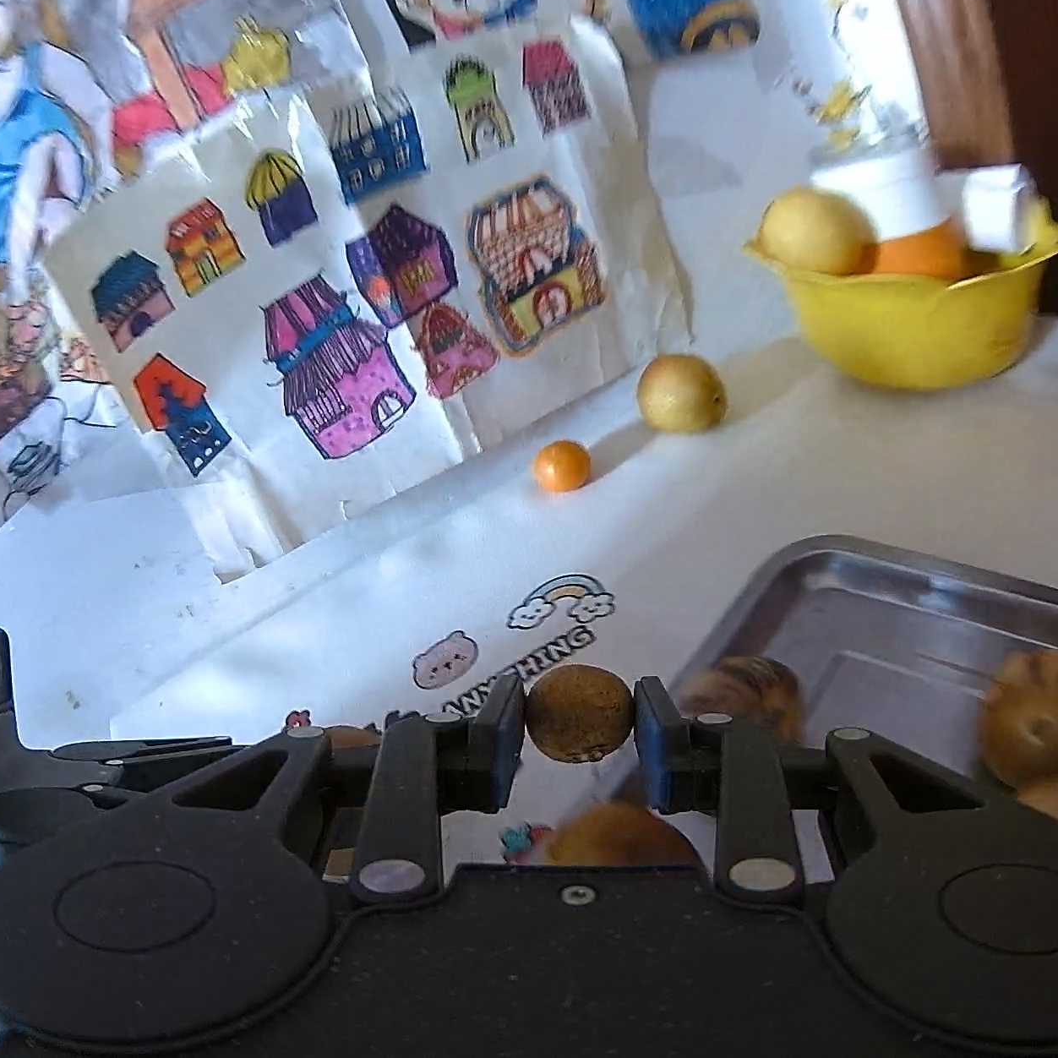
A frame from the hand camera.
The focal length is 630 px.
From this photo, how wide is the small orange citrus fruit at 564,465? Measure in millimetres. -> The small orange citrus fruit at 564,465: about 37 millimetres.
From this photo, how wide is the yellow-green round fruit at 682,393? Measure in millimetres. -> The yellow-green round fruit at 682,393: about 58 millimetres.
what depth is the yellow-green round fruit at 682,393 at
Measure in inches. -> It's about 14.8 inches away.
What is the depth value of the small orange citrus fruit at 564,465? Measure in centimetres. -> 39.1 centimetres or so.
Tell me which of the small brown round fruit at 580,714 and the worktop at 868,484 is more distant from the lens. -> The worktop is deeper.
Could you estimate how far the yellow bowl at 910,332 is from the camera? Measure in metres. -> Roughly 0.308 metres from the viewpoint.
